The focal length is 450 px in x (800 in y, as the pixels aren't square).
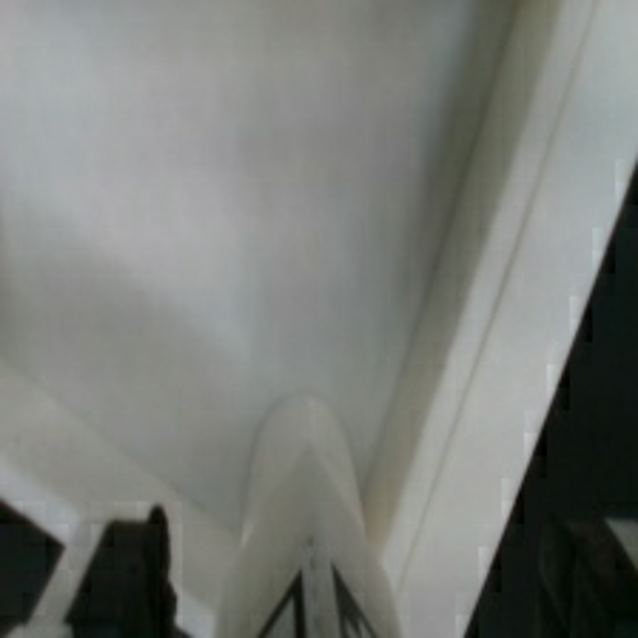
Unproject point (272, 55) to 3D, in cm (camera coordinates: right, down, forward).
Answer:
(-1.5, -4.1, 12.8)

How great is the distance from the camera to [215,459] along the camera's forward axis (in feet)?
0.473

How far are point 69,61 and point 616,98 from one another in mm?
142

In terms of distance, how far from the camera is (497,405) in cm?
11.6

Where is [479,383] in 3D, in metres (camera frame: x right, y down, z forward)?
(0.040, 0.010, 0.116)

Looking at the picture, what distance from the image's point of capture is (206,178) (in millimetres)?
132

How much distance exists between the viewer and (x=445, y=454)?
118 mm

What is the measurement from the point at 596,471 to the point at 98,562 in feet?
0.499

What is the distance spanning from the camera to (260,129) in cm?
13.1

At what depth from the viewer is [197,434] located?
0.468 feet

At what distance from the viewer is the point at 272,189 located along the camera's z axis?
0.438 feet

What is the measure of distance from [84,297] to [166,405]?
30 mm

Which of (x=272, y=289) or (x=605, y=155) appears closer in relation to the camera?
(x=605, y=155)

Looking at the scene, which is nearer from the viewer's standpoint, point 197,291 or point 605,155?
point 605,155

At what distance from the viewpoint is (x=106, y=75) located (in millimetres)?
127

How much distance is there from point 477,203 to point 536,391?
0.032 metres

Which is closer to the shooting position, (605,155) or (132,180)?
(605,155)

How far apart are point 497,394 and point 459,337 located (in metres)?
0.013

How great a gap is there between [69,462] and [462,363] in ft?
0.351

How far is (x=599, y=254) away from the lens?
112 millimetres

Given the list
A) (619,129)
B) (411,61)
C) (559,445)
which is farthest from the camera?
(559,445)

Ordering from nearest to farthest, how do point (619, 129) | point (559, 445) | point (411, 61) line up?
point (619, 129)
point (411, 61)
point (559, 445)

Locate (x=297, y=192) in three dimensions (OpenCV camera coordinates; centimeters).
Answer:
(-0.8, -2.0, 13.4)
